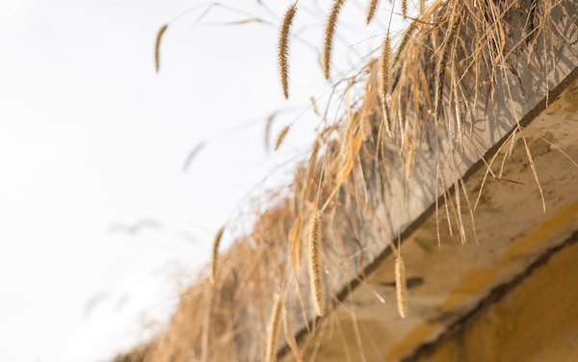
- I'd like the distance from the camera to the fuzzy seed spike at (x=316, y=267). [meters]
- ~0.655 meters
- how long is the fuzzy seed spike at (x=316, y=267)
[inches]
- ~3.1 inches
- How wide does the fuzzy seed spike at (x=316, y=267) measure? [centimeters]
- ~1.0 centimeters
